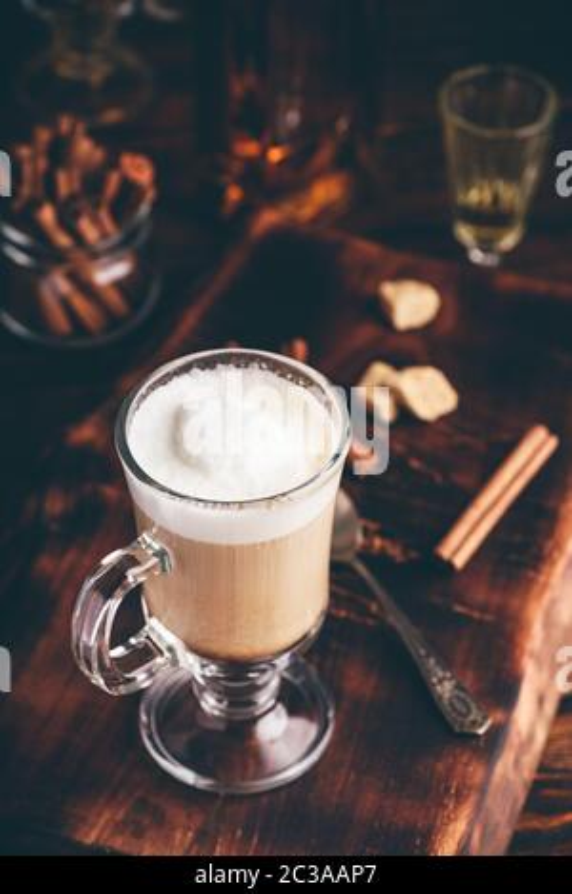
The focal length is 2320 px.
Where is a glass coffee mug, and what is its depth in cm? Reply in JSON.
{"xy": [222, 609], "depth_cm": 81.4}
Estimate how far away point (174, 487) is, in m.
0.793
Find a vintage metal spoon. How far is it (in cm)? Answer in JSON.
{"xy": [407, 629], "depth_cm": 89.3}
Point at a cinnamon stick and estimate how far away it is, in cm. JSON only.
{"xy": [496, 496], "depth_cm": 93.9}
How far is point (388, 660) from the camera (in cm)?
88.9
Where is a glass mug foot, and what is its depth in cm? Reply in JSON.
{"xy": [237, 738], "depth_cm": 88.4}
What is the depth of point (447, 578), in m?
0.915
